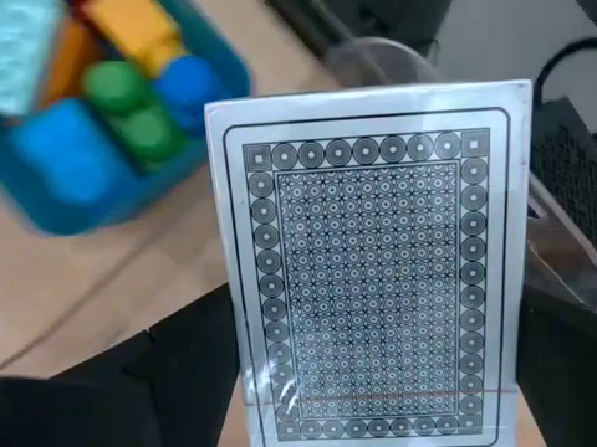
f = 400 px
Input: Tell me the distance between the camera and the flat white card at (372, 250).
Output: About 8.7 cm.
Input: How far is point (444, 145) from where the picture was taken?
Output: About 8.0 cm.
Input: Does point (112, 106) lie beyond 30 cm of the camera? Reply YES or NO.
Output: NO.
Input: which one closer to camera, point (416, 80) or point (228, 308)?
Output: Point (228, 308).
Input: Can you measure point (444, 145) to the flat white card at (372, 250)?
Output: About 2.6 cm.
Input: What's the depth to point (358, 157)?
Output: About 8.3 cm.
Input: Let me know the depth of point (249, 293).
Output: About 9.2 cm.
